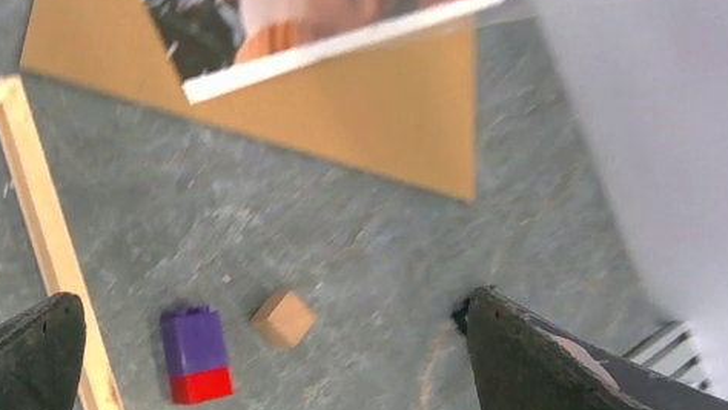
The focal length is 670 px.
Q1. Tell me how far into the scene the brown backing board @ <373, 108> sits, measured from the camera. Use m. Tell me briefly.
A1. The brown backing board @ <373, 108> is at a depth of 0.586 m.

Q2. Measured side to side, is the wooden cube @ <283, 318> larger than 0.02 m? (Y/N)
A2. Y

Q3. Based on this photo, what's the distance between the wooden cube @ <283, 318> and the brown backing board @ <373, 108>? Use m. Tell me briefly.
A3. The distance separating the wooden cube @ <283, 318> and the brown backing board @ <373, 108> is roughly 0.219 m.

